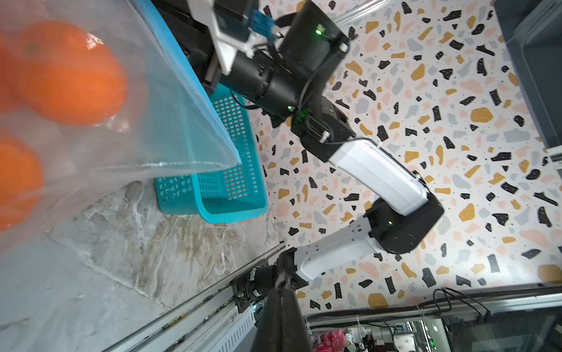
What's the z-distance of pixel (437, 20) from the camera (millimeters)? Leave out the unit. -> 762
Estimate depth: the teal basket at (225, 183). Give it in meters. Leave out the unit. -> 0.56
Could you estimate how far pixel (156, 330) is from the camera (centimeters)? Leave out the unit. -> 31
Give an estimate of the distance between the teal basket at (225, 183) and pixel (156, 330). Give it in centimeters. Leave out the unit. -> 32
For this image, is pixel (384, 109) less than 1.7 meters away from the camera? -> Yes.
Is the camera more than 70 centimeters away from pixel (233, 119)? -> No.
